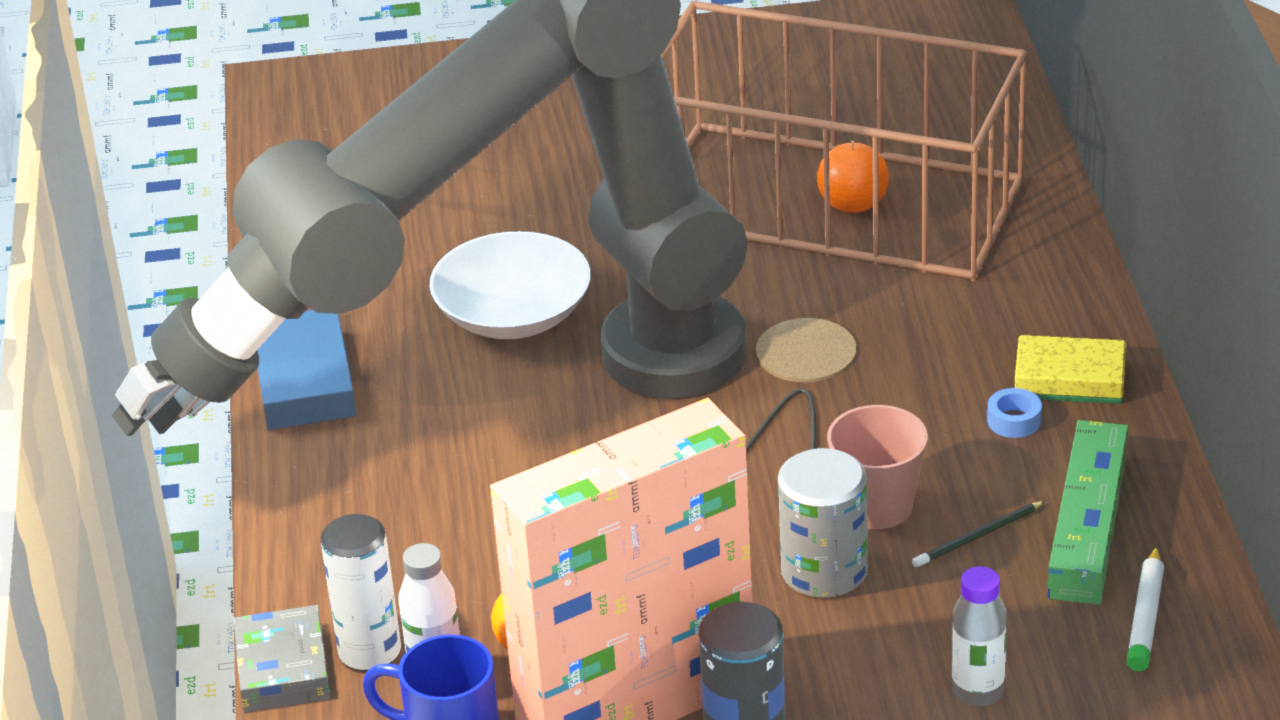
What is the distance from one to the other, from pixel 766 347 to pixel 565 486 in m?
0.590

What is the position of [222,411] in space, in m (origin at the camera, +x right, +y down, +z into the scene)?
(-0.547, 0.067, 4.016)

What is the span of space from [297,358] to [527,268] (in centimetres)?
25.8

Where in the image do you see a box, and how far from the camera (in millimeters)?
(1088, 513), 2615 millimeters

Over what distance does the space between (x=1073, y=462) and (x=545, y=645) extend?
0.556m

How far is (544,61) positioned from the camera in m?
2.548

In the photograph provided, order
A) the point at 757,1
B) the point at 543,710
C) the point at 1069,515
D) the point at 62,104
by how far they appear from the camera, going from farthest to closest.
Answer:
1. the point at 757,1
2. the point at 62,104
3. the point at 1069,515
4. the point at 543,710

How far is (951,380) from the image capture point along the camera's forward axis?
9.284 feet

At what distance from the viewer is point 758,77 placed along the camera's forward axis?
3257 millimetres

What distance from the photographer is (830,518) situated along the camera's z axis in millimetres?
2545

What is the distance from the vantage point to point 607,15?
2.552 m

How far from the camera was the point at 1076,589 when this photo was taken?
8.444 ft

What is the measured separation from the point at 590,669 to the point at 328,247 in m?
0.397

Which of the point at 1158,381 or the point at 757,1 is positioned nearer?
the point at 1158,381

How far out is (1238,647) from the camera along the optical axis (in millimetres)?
2529

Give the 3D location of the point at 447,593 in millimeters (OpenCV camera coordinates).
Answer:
(-155, 188, 2472)

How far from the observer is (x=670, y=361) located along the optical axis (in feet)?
9.245

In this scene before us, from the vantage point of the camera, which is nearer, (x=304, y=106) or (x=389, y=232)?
(x=389, y=232)
